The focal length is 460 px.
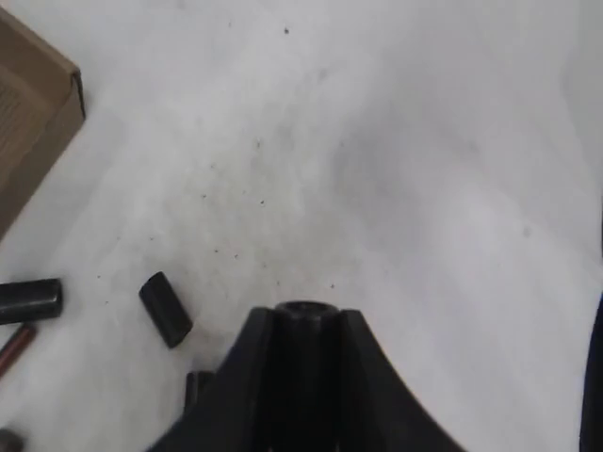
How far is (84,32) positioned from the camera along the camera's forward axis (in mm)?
308

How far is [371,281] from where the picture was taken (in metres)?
0.309

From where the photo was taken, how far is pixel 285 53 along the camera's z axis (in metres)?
0.344

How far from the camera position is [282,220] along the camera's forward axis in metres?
0.301

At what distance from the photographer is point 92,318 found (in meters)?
0.251

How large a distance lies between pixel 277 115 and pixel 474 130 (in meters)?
0.164

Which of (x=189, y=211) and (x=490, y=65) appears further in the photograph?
(x=490, y=65)

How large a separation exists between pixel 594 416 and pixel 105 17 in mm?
422

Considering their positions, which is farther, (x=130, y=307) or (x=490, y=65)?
(x=490, y=65)

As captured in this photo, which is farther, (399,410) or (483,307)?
(483,307)

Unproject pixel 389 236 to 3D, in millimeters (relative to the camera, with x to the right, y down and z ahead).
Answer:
(61, 21, 327)

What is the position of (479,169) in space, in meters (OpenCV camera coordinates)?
(0.138, -0.028, 0.365)

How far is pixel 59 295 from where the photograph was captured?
0.246 meters

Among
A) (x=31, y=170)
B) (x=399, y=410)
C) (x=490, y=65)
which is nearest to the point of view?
(x=399, y=410)

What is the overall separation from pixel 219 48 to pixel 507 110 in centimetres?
24.2

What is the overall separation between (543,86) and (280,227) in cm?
28.4

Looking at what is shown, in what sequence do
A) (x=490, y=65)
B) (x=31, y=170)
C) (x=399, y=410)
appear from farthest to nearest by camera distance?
1. (x=490, y=65)
2. (x=31, y=170)
3. (x=399, y=410)

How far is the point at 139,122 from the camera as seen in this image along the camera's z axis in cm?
29.7

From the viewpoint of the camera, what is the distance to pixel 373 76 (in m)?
0.361

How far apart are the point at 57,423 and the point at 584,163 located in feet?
1.387

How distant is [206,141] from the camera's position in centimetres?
30.5

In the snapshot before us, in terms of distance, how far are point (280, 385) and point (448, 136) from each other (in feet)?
1.000

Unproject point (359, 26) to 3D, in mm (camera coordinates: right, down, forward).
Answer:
(46, -143, 372)
